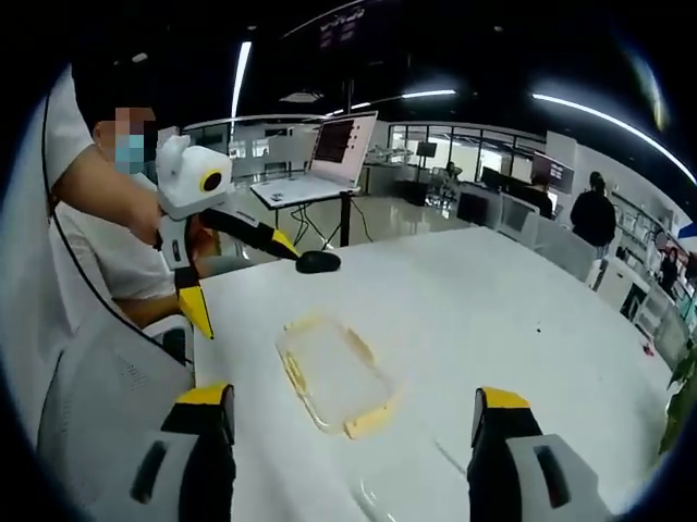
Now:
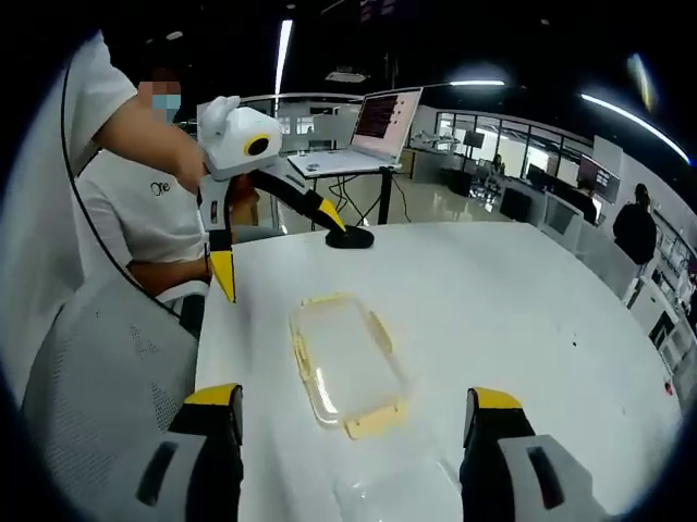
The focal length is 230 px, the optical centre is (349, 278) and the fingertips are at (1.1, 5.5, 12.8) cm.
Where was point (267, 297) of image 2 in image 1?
[246, 326]
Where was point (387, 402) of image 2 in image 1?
[377, 403]
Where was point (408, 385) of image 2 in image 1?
[394, 387]
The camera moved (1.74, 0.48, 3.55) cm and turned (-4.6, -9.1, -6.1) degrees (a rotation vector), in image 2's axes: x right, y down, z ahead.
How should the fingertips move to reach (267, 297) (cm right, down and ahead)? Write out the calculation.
In image 1: (246, 326)
Lens distortion: too large to triangulate
Depth ≈ 33.9 cm
Right of the camera ≈ -12.7 cm
Down from the camera ≈ 2.9 cm
From the fingertips = (right, down, depth) − fingertips = (-12.7, 2.9, 33.9) − (1.1, 5.5, 12.8) = (-13.8, -2.6, 21.1) cm
Between the fingers? no
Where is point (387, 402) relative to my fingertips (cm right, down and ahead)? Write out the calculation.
In image 1: (377, 403)
Lens distortion: too large to triangulate
Depth ≈ 21.5 cm
Right of the camera ≈ 4.0 cm
Down from the camera ≈ 13.1 cm
From the fingertips = (right, down, depth) − fingertips = (4.0, 13.1, 21.5) − (1.1, 5.5, 12.8) = (2.9, 7.6, 8.7) cm
Between the fingers? no
